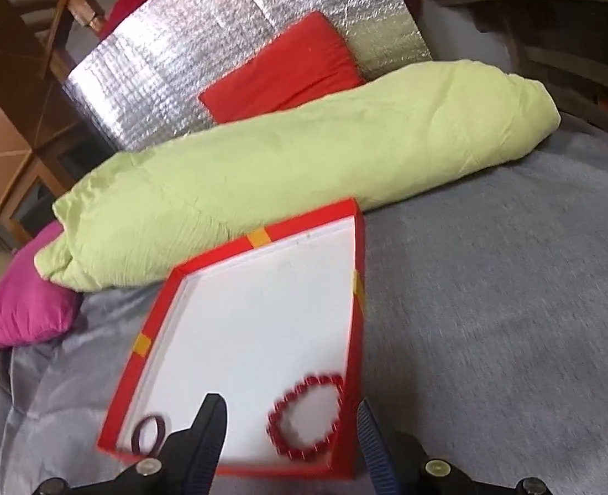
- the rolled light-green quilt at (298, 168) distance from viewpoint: 355 millimeters.
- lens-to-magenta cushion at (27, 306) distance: 565 millimeters.
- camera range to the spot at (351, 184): 345 millimeters.
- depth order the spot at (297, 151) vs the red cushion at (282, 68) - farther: The red cushion at (282, 68).
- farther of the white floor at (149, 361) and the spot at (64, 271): The spot at (64, 271).
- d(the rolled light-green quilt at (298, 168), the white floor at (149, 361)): 279 millimeters.
